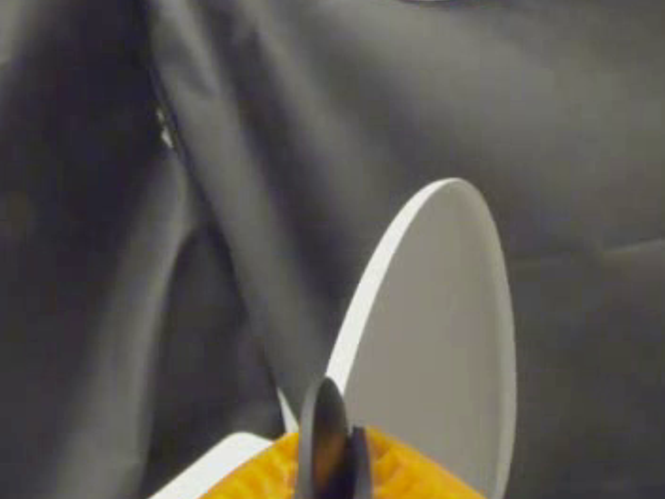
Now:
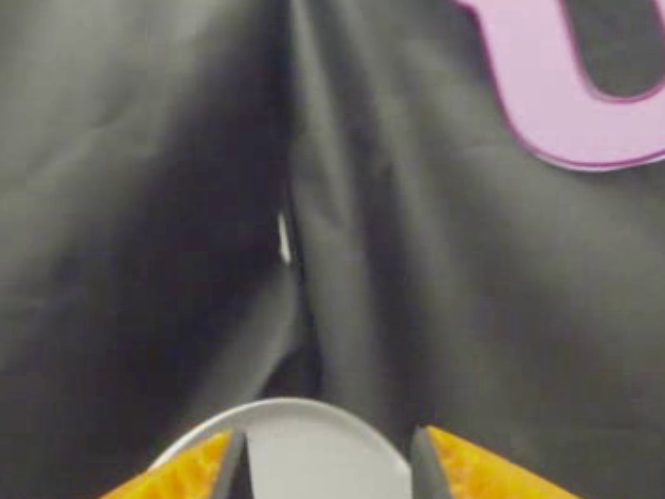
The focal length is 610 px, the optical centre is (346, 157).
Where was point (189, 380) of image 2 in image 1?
[103, 278]
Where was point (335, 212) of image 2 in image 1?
[204, 85]
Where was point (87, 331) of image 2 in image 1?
out of view
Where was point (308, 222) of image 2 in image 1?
[180, 100]
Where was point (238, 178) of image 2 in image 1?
[100, 72]
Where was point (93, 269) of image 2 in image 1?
out of view
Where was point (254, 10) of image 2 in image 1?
out of view
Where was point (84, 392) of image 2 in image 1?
out of view
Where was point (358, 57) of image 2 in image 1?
out of view
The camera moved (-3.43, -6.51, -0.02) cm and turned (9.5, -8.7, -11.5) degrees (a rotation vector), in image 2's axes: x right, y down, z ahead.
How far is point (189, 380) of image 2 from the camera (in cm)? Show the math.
Match in image 1: (103, 278)
Lens distortion: too large to triangulate
Depth by eye ≈ 53.2 cm
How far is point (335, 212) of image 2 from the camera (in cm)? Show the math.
Match in image 1: (204, 85)
Lens distortion: too large to triangulate
Depth by eye ≈ 66.2 cm
